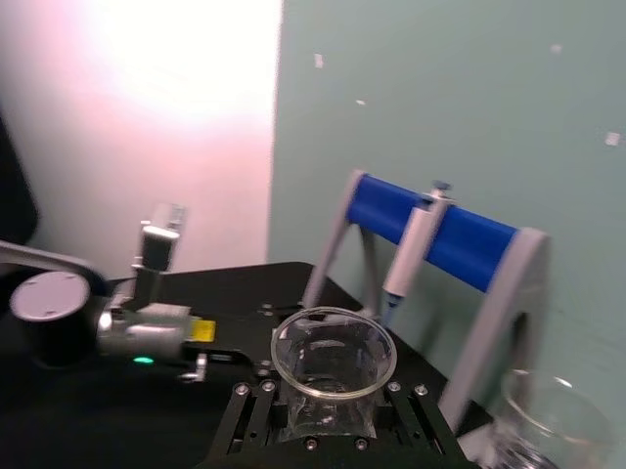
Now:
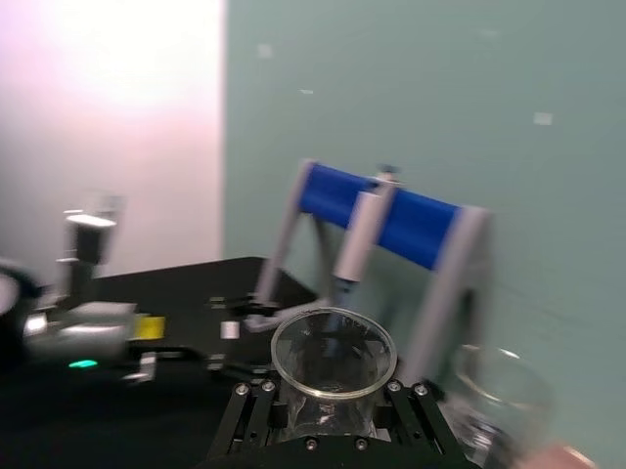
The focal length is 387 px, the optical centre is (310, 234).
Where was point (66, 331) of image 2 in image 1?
[132, 329]
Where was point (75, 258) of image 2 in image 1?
[141, 264]
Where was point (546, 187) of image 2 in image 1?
[612, 210]
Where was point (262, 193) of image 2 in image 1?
[311, 201]
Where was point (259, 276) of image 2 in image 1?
[307, 283]
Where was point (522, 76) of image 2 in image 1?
[590, 94]
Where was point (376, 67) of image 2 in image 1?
[432, 81]
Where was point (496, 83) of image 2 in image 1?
[560, 101]
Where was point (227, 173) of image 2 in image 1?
[277, 179]
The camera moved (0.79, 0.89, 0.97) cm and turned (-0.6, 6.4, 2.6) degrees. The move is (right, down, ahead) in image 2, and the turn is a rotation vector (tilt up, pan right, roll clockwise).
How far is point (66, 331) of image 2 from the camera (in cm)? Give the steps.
Same point in image 1: (132, 329)
Lens distortion: small
With the camera's turn undone = (132, 329) rotated by (0.6, -6.4, -2.6) degrees = (82, 340)
Disparity in x = 82 - 66 = 16 px
Pixels from centre = 82 - 310 = -228 px
Depth = (focal length * move right - pixels from centre * move ahead) / disparity = (387 * 0.79 - (-228) * 0.97) / 16 = (305.73 - (-221.16)) / 16 = 526.89 / 16 = 32.9 cm
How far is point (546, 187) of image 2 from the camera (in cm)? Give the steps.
Same point in image 1: (612, 210)
Lens distortion: small
With the camera's turn undone = (612, 210) rotated by (0.6, -6.4, -2.6) degrees = (547, 196)
Disparity in y = 196 - 187 = 9 px, too small to triangulate
Depth by eye: about 38.6 cm
